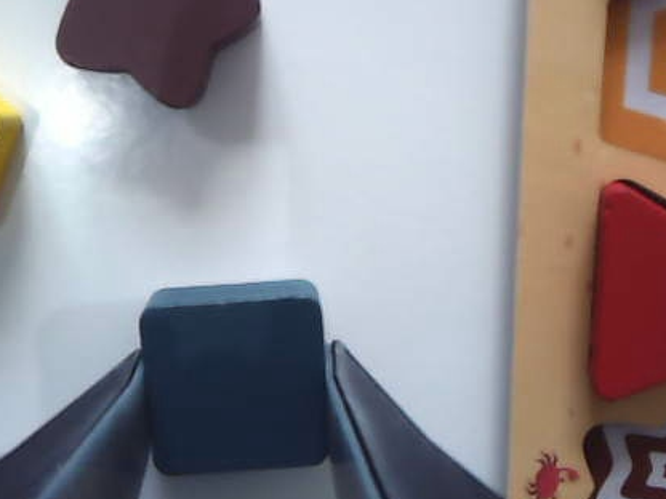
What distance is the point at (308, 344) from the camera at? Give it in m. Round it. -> The range from the camera to the point at (308, 344) is 0.12 metres.
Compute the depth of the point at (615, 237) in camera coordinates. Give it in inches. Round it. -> From the lens, the point at (615, 237) is about 5 inches away.
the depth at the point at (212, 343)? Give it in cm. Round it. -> The point at (212, 343) has a depth from the camera of 12 centimetres.
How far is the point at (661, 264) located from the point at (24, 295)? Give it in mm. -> The Euclidean distance from the point at (661, 264) to the point at (24, 295) measures 117 millimetres.
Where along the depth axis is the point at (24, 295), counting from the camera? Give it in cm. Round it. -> The z-distance from the camera to the point at (24, 295) is 14 centimetres.
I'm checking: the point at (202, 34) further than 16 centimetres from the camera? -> No
